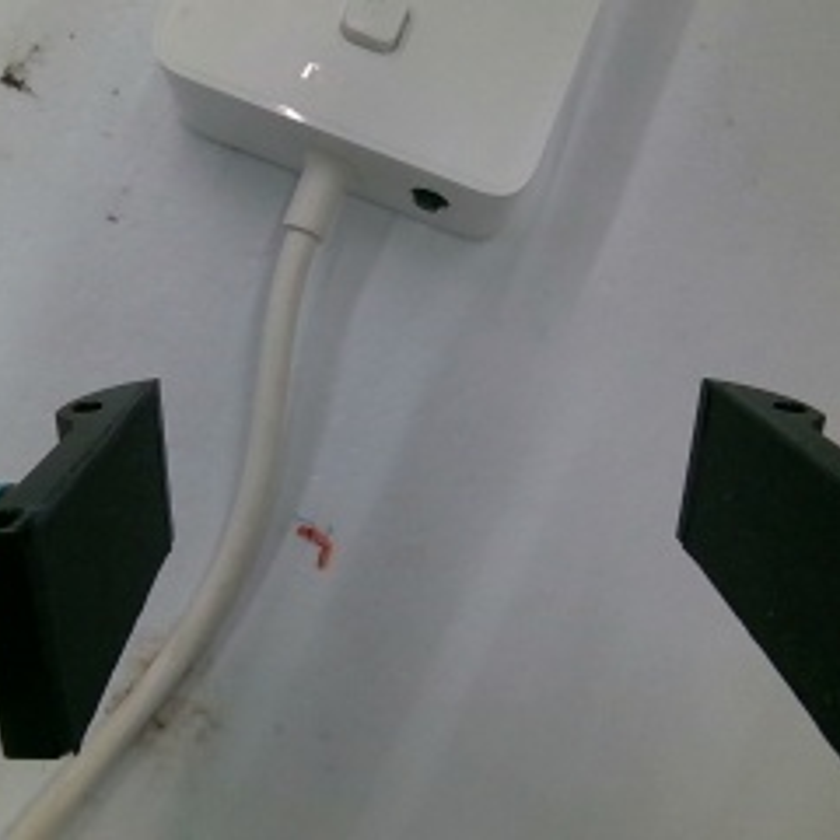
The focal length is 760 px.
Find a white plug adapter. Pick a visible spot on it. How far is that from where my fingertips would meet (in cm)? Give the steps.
Where the fingertips would meet: pixel (425, 470), depth ≈ 11.4 cm
White plug adapter: pixel (407, 85), depth ≈ 15.8 cm
Ahead = object depth - fingertip depth = 15.8 - 11.4 = 4.4 cm
Right of the fingertips ≈ 0.0 cm
Down from the fingertips ≈ -7.7 cm
Straight-line distance = √(ahead² + right² + down²) = √(4.4² + 0.0² + (-7.7)²) = 8.9 cm
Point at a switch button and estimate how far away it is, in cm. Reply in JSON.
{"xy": [379, 36], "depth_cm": 15.7}
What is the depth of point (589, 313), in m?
0.19
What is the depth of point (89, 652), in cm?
8.2
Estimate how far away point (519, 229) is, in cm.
18.7
